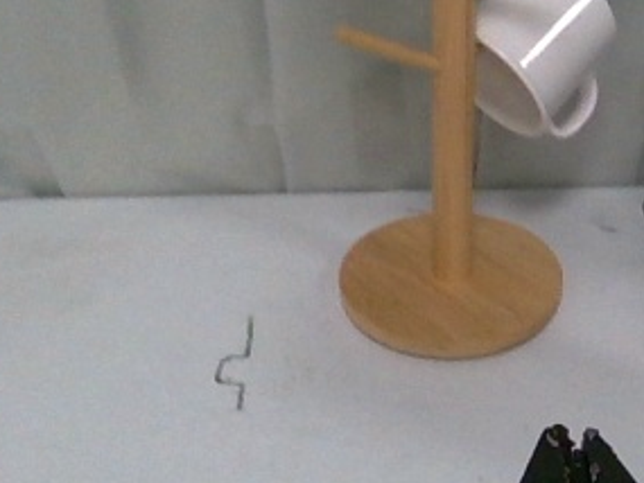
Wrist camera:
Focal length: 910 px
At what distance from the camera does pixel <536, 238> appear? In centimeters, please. 52 centimeters
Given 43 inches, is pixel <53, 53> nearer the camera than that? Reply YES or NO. YES
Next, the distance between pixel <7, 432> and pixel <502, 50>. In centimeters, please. 29 centimeters
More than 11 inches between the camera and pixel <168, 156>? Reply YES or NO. YES
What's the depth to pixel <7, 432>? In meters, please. 0.45 meters
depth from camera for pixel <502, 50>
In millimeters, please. 425 millimeters
